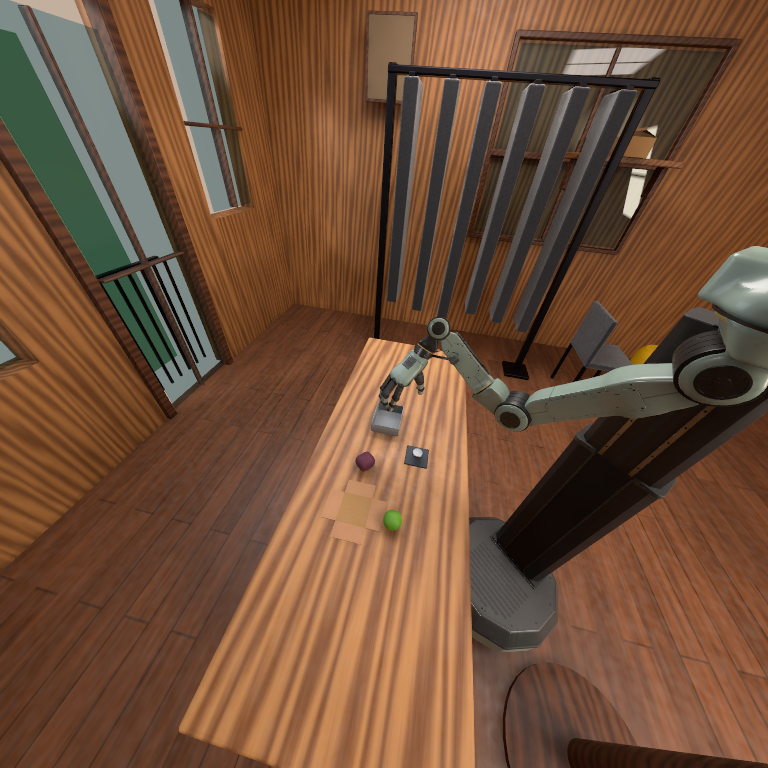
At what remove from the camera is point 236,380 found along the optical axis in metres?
2.71

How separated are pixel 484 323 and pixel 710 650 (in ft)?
10.20

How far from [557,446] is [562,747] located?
1731mm

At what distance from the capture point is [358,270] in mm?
3543

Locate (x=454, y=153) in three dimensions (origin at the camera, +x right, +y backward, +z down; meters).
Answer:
(0.669, -2.648, -2.188)

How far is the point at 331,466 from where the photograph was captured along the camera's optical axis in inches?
41.58

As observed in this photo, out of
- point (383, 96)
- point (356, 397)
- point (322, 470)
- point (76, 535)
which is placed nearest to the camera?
point (322, 470)

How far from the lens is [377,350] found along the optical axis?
1.67 meters

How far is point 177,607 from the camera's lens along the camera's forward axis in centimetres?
140.5

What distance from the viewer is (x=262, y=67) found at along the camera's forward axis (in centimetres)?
254.8

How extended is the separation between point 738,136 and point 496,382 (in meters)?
3.47

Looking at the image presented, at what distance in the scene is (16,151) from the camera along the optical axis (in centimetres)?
122.6

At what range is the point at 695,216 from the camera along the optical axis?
8.461 ft

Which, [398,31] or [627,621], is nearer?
[627,621]

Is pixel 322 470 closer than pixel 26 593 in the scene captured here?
Yes

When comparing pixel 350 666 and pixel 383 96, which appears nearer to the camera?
pixel 350 666

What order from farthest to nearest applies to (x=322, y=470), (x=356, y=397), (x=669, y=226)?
1. (x=669, y=226)
2. (x=356, y=397)
3. (x=322, y=470)

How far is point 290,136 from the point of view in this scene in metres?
2.83

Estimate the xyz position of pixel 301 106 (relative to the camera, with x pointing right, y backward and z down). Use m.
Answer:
(-0.787, -2.662, -2.648)

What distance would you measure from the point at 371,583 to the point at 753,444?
12.562ft

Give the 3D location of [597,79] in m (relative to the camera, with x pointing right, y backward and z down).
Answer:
(1.302, -1.701, -1.857)

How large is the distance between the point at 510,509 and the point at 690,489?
149.5cm

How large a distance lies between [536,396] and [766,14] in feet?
11.47
